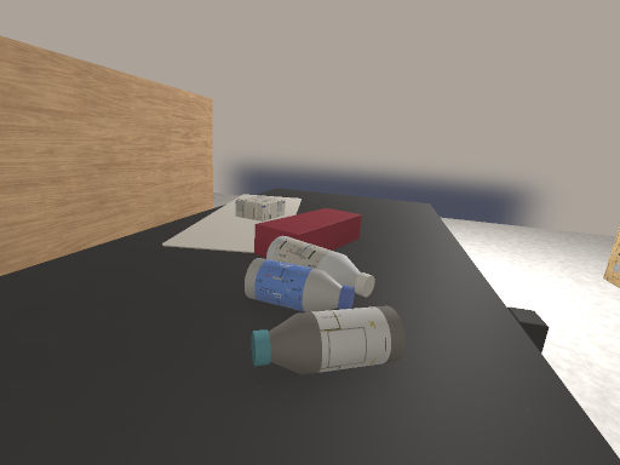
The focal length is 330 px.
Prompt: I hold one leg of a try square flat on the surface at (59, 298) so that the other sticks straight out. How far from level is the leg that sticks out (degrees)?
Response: 90

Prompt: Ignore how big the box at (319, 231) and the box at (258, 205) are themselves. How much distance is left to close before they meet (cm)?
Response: 16.3

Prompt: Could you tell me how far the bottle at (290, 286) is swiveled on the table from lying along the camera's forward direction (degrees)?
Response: 71

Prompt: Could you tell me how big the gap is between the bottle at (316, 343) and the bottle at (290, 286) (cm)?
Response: 3.7

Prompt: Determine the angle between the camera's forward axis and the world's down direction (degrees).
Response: 75

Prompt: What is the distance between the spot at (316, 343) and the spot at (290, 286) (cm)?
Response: 12.3

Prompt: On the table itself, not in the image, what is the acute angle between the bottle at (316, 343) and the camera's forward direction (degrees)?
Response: 72

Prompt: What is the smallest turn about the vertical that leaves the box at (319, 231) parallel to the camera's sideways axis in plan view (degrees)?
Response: 56

